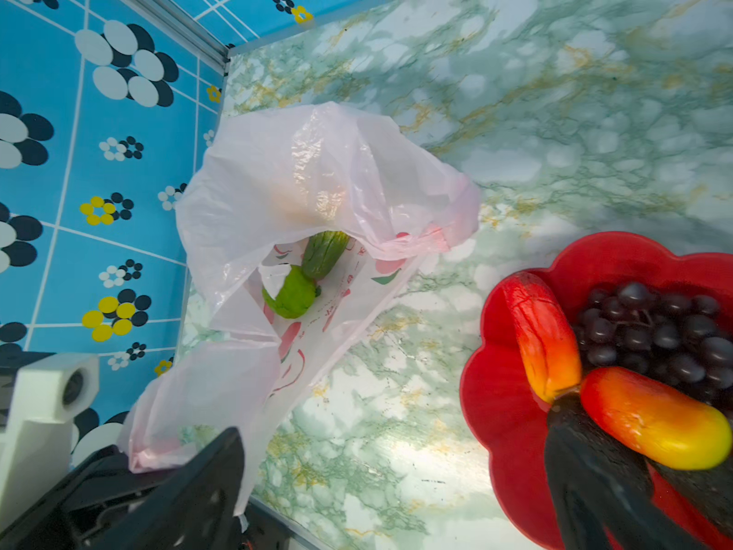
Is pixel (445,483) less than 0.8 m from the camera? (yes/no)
Yes

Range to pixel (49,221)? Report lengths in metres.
The camera is 0.51 m from pixel (49,221).

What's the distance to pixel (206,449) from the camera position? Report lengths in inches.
About 4 in from the camera.

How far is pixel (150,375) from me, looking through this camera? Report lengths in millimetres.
Somewhere near 654 mm.

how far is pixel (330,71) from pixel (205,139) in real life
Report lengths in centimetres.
It's about 36 cm.

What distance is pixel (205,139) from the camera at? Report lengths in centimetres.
I'd estimate 69 cm.

